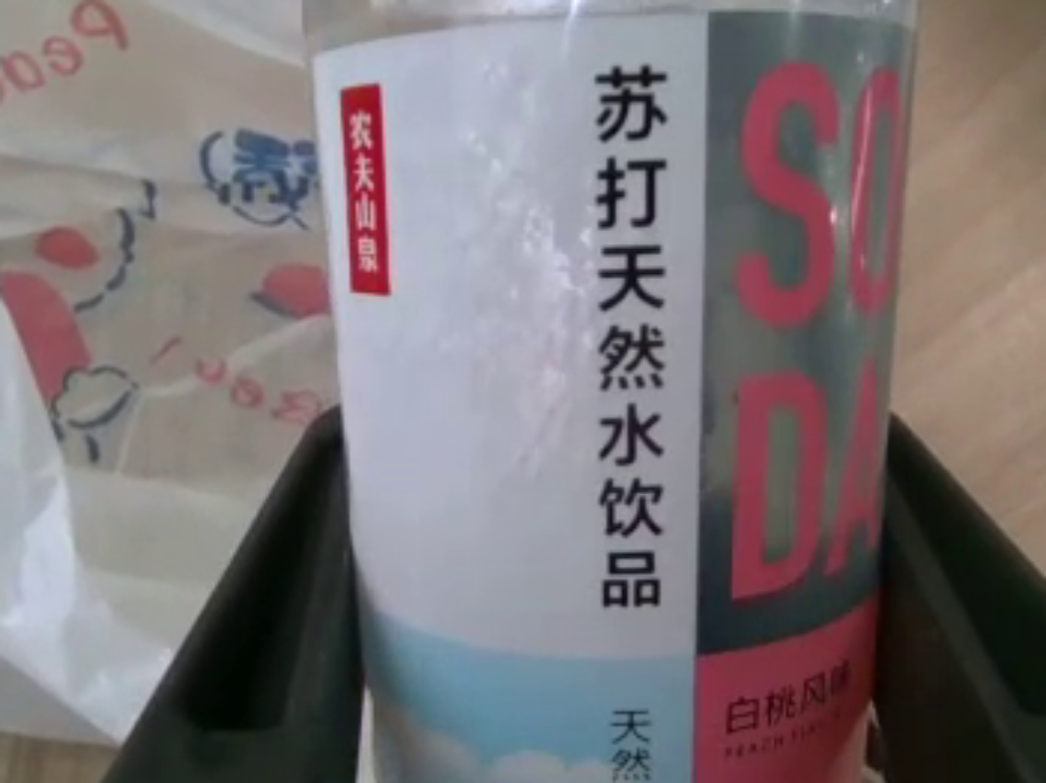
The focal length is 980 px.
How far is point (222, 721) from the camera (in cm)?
8.0
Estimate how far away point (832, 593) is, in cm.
8.8
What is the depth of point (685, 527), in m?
0.079
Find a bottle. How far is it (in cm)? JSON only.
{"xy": [614, 109], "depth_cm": 7.0}
